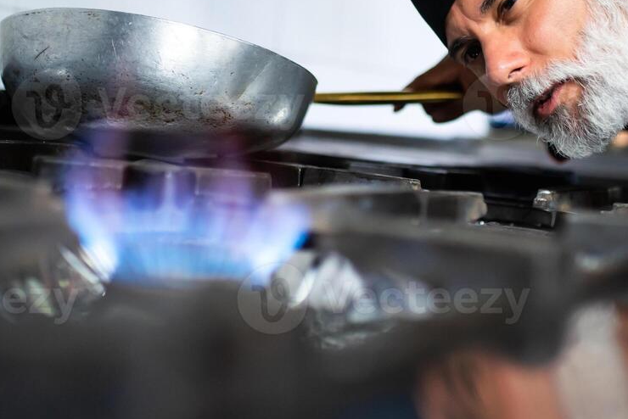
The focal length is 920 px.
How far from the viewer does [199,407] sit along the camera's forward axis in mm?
229

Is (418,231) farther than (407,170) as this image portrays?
No

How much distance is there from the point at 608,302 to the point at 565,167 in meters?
0.84

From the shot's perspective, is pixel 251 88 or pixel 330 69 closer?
pixel 251 88

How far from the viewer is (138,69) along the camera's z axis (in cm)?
55

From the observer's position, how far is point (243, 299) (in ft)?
1.06

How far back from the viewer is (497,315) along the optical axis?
13.6 inches

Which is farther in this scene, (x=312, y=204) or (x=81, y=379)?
(x=312, y=204)

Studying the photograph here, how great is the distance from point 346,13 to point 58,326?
1.30 meters

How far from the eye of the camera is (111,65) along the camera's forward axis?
1.80 feet

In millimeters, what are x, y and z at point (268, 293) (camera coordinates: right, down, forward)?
(-16, 29, 327)

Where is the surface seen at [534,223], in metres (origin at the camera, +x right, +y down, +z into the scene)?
(0.14, 0.01, 0.59)

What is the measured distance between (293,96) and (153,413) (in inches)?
16.8

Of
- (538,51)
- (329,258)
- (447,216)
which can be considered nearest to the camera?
(329,258)

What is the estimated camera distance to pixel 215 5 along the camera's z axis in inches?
47.0

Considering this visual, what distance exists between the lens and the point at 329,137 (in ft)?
3.83

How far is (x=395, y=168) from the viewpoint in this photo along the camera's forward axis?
2.37ft

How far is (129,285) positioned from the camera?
32 centimetres

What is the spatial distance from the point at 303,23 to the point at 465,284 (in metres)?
1.06

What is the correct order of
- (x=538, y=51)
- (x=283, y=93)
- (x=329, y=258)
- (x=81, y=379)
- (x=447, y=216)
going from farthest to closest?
(x=538, y=51), (x=283, y=93), (x=447, y=216), (x=329, y=258), (x=81, y=379)

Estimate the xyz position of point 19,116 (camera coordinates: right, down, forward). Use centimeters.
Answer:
(-20, -6, 62)

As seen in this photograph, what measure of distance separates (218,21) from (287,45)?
0.18 metres

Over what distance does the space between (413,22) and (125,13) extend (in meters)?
1.30
